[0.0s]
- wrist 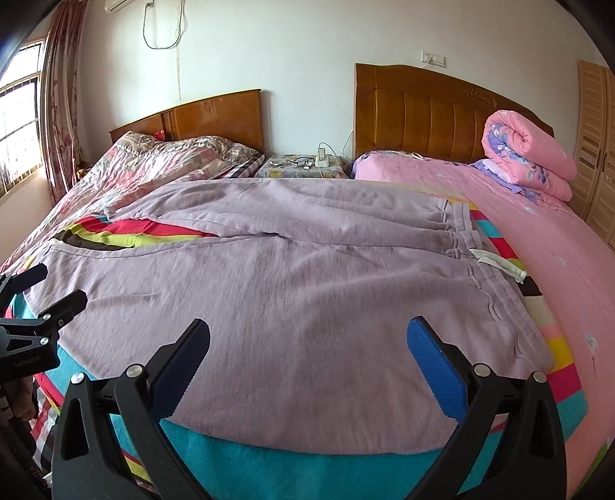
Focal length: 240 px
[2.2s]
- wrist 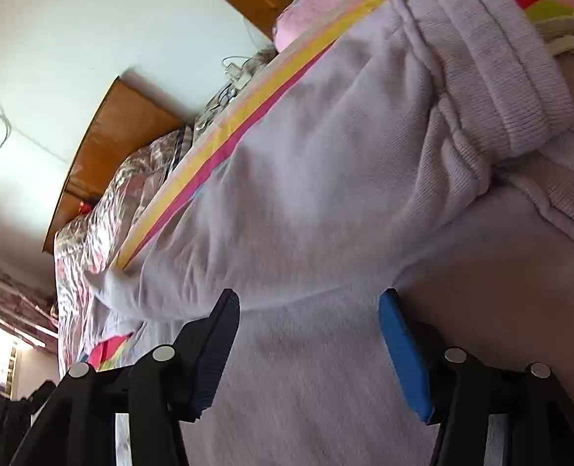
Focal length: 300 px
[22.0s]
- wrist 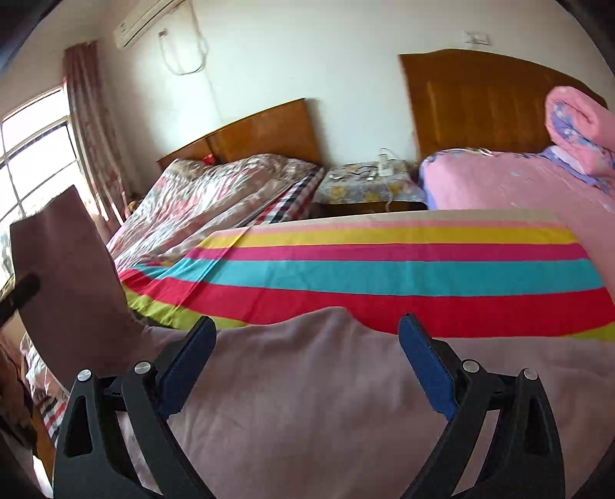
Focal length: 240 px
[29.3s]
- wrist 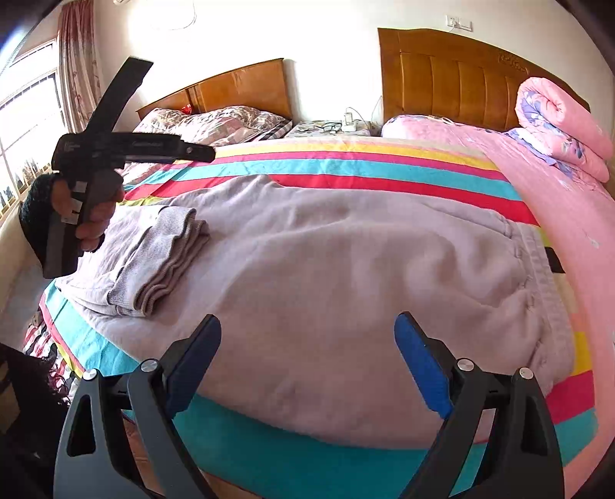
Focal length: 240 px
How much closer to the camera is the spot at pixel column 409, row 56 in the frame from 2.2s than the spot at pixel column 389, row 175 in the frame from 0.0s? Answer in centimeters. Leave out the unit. 79.4
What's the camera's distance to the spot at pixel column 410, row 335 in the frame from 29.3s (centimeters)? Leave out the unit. 9.5
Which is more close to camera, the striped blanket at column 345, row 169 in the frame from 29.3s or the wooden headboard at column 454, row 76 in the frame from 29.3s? striped blanket
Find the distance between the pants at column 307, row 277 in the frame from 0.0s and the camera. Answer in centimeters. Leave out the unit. 27.4
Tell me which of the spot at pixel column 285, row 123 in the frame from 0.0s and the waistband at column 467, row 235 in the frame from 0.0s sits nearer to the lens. waistband at column 467, row 235 in the frame from 0.0s
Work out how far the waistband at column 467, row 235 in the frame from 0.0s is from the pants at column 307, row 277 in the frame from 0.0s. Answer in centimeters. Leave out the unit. 26.3
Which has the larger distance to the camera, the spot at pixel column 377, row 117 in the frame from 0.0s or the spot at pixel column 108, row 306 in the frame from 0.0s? spot at pixel column 377, row 117 in the frame from 0.0s
